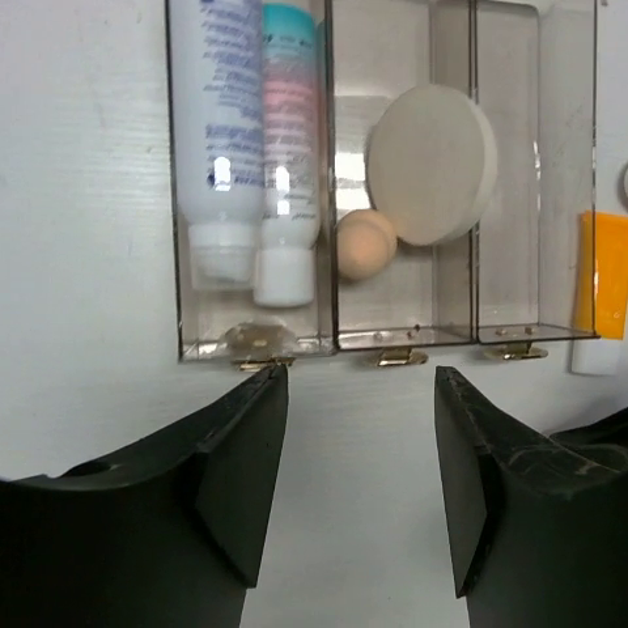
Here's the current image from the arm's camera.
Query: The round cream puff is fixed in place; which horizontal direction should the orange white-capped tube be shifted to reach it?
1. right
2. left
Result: 2
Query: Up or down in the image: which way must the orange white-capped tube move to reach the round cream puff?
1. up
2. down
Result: 1
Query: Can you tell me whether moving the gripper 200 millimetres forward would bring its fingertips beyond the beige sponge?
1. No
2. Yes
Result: 2
